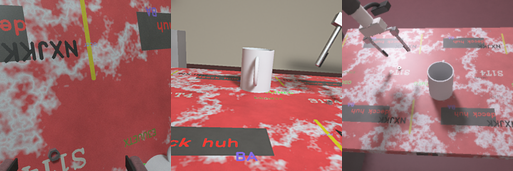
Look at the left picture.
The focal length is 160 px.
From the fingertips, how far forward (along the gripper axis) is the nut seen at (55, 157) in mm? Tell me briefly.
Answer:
Roughly 57 millimetres ahead of the tips.
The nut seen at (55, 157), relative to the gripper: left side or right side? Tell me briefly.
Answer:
From what I can see, left.
